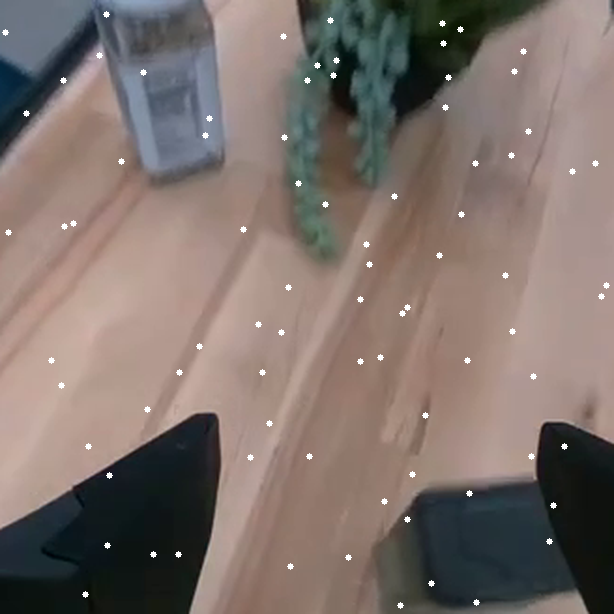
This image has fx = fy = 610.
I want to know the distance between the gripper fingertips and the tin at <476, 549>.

about 67 millimeters

